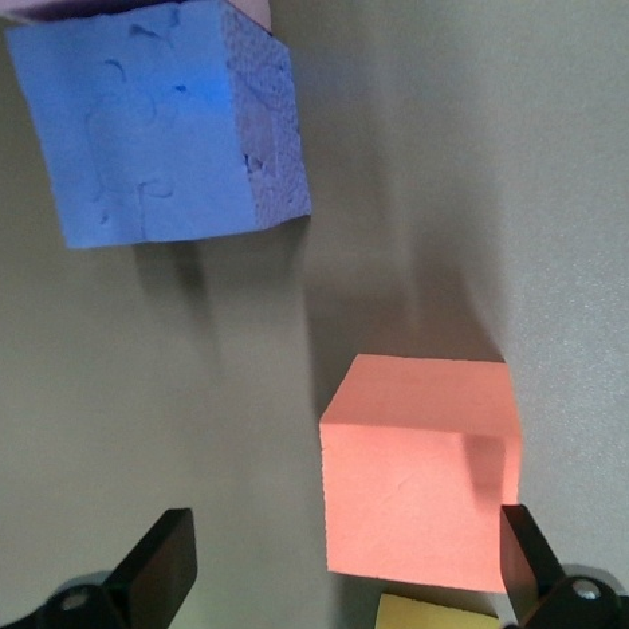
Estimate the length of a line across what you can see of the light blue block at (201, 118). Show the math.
Actual size ≈ 7.9 cm
Opposite edges: (42, 144), (294, 103)
Apparent size = sqrt((294 - 42)^2 + (144 - 103)^2) = 255 px
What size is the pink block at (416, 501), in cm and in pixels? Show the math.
Actual size ≈ 7.9 cm
Opposite edges: (412, 582), (425, 360)
Apparent size = sqrt((425 - 412)^2 + (582 - 360)^2) = 222 px
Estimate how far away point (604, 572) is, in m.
0.232
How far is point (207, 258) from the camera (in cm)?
21.0
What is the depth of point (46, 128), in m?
0.142
